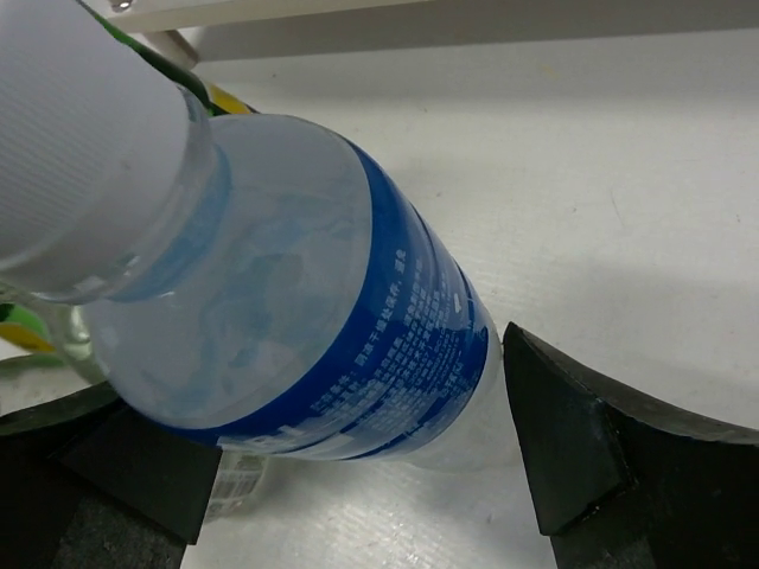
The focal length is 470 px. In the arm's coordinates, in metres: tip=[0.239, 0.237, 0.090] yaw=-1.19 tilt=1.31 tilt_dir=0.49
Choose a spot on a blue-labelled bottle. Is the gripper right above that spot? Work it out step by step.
Blue-labelled bottle: pixel (278, 308)
Going straight down, the gripper lands at: (449, 387)
Gap right in the image ≈ 0.021 m (measured parallel to the ground, though from here the point appears left of the landing spot)
Gap up in the image ≈ -0.018 m (measured parallel to the ground, though from here the point appears above the landing spot)
Image right, in the arm's axes = (cos(yaw), sin(yaw)) = (cos(-1.19), sin(-1.19)) = (0.372, -0.928)
Image up, in the arm's axes = (-sin(yaw), cos(yaw)) = (0.928, 0.372)
Move = gap right × image right + gap up × image up = 0.021 × (0.372, -0.928) + (-0.018) × (0.928, 0.372) = (-0.009, -0.026) m
Target = tip + move = (0.239, 0.237) + (-0.009, -0.026) = (0.230, 0.211) m
Distance to move = √((-0.009)² + (-0.026)²) = 0.028 m
Lined up (within 0.02 m)? 0.028 ≥ 0.02, so no
